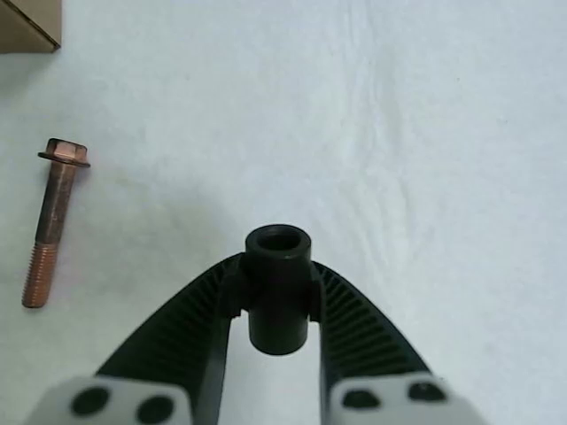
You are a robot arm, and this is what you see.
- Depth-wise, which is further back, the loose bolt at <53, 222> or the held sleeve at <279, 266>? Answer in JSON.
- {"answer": "loose bolt"}
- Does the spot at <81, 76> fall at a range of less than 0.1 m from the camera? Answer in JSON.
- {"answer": false}
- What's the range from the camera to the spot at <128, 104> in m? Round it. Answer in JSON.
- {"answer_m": 0.19}
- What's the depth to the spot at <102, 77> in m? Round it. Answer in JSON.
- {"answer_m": 0.19}
